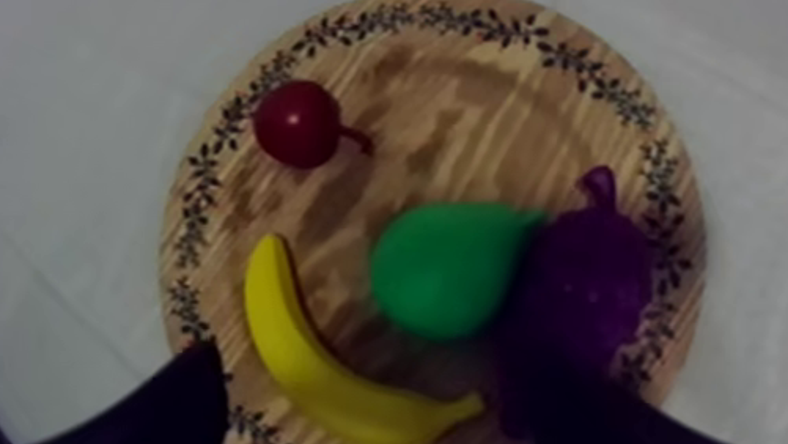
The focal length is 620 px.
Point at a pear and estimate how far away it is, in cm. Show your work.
Pixel: (447, 252)
Edges: (409, 331), (474, 203)
Size in the image = √((474 − 409)² + (331 − 203)²) = 144 px
True size ≈ 6.5 cm
Depth = focal length × true size / size in the image = 620 × 6.5 / 144 = 28.0 cm
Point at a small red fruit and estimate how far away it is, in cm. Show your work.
Pixel: (298, 125)
Edges: (270, 91), (329, 158)
Size in the image = √((329 − 270)² + (158 − 91)²) = 89 px
True size ≈ 4.9 cm
Depth = focal length × true size / size in the image = 620 × 4.9 / 89 = 34.1 cm
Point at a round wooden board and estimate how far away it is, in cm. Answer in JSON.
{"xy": [499, 101], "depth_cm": 33.1}
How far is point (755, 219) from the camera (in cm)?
28.9
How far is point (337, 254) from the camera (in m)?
0.333
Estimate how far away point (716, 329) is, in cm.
28.3
